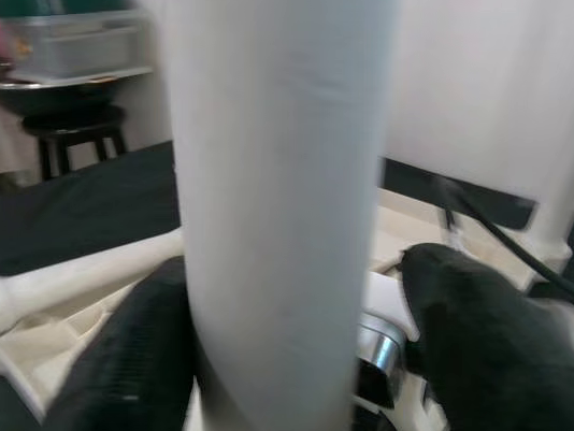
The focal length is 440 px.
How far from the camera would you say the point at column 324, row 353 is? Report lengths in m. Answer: roughly 0.070 m
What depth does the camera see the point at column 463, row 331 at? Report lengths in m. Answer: roughly 0.072 m
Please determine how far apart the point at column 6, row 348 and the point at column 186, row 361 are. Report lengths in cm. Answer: roughly 26.4 cm
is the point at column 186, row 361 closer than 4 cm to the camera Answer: no
